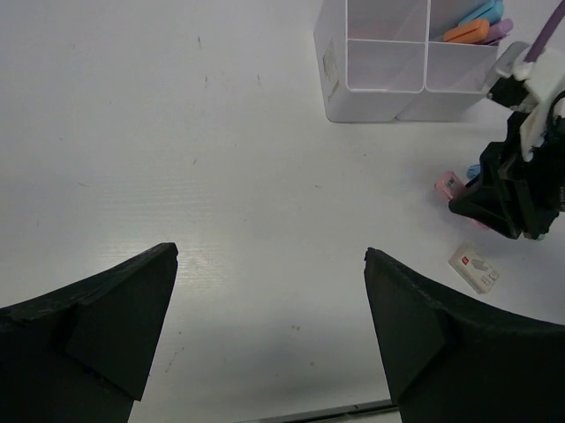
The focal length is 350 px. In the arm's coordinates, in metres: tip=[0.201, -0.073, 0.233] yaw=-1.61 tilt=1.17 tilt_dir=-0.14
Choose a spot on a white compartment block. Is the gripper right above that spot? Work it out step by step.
White compartment block: pixel (385, 70)
Spot straight below the gripper: (231, 287)
Offset right in the image: about 0.167 m
Offset up in the image: about 0.254 m
Image right, in the arm's axes = (cos(yaw), sin(yaw)) = (cos(-1.61), sin(-1.61)) = (-0.039, -0.999)
Image up, in the arm's axes = (-sin(yaw), cos(yaw)) = (0.999, -0.039)
Move = offset right * image right + offset up * image up = 0.167 * (-0.039, -0.999) + 0.254 * (0.999, -0.039) = (0.247, -0.177) m
Goal = tip + move = (0.201, -0.073) + (0.247, -0.177) = (0.448, -0.250) m
Distance to move = sqrt(0.247^2 + (-0.177)^2) = 0.304 m
Lined up (within 0.02 m)? 0.304 >= 0.02, so no
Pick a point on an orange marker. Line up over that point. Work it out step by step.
Orange marker: pixel (471, 33)
Spot straight below the gripper: (231, 287)
Offset right in the image: about 0.244 m
Offset up in the image: about 0.275 m
Image right, in the arm's axes = (cos(yaw), sin(yaw)) = (cos(-1.61), sin(-1.61)) = (-0.039, -0.999)
Image up, in the arm's axes = (-sin(yaw), cos(yaw)) = (0.999, -0.039)
Move = offset right * image right + offset up * image up = 0.244 * (-0.039, -0.999) + 0.275 * (0.999, -0.039) = (0.265, -0.254) m
Goal = tip + move = (0.201, -0.073) + (0.265, -0.254) = (0.466, -0.327) m
Distance to move = sqrt(0.265^2 + (-0.254)^2) = 0.367 m
Lined up already (within 0.02 m)? 0.367 >= 0.02, so no
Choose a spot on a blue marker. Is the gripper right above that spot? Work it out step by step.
Blue marker: pixel (491, 12)
Spot straight below the gripper: (231, 287)
Offset right in the image: about 0.265 m
Offset up in the image: about 0.298 m
Image right, in the arm's axes = (cos(yaw), sin(yaw)) = (cos(-1.61), sin(-1.61)) = (-0.039, -0.999)
Image up, in the arm's axes = (-sin(yaw), cos(yaw)) = (0.999, -0.039)
Move = offset right * image right + offset up * image up = 0.265 * (-0.039, -0.999) + 0.298 * (0.999, -0.039) = (0.287, -0.276) m
Goal = tip + move = (0.201, -0.073) + (0.287, -0.276) = (0.488, -0.349) m
Distance to move = sqrt(0.287^2 + (-0.276)^2) = 0.398 m
Lined up (within 0.02 m)? 0.398 >= 0.02, so no
